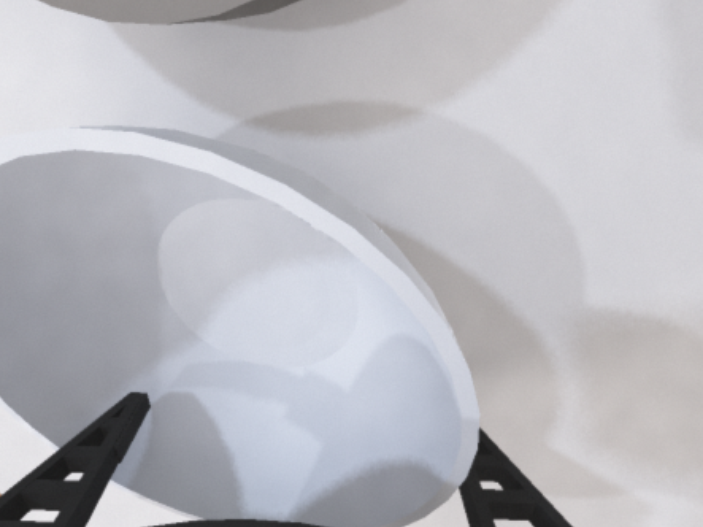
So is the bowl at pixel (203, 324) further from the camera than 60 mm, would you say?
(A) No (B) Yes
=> (B) Yes
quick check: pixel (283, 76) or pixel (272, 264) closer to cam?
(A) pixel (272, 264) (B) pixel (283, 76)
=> (B) pixel (283, 76)
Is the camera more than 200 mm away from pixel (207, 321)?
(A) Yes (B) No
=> (B) No
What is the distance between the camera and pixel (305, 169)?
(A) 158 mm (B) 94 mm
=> (B) 94 mm
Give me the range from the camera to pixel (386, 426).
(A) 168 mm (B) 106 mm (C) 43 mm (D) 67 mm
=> (B) 106 mm
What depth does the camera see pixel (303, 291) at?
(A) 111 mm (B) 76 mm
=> (A) 111 mm
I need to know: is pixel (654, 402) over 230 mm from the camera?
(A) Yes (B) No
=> (B) No
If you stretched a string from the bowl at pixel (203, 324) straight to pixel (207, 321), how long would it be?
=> 2 mm
